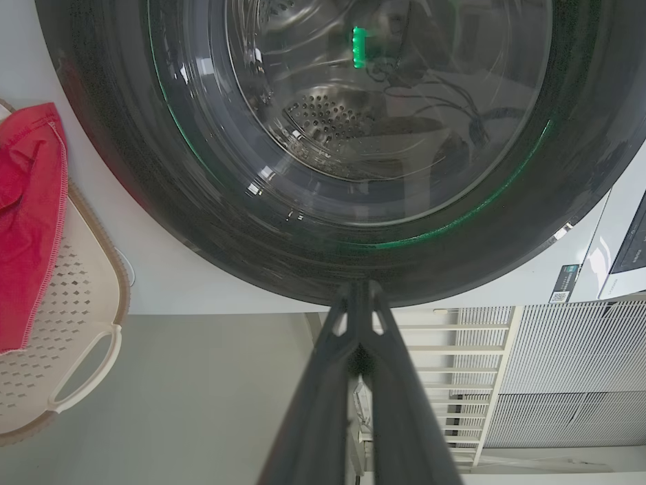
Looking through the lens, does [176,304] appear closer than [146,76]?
No

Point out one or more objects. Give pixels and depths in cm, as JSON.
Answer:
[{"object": "cream basket", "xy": [76, 326], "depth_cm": 42.6}]

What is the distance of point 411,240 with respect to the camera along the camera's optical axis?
0.349 metres

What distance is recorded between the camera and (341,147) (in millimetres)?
362

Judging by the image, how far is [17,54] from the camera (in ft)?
1.068

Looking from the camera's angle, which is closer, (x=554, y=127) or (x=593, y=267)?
(x=554, y=127)

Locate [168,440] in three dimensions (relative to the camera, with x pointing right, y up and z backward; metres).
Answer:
(-0.313, -0.403, -0.715)

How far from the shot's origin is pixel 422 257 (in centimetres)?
35.1

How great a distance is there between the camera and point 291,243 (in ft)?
1.227

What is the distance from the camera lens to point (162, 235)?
0.436 metres

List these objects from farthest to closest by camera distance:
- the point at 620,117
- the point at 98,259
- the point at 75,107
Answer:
the point at 98,259 > the point at 75,107 > the point at 620,117

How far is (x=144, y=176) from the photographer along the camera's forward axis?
339mm

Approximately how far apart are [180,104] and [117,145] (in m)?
0.071

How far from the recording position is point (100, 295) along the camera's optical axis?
1.461ft

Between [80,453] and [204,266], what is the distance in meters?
0.359

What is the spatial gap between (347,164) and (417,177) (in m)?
0.078

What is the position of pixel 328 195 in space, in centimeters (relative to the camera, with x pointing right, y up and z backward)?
(0.7, 5.1, -37.1)

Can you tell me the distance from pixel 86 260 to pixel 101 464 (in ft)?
1.181
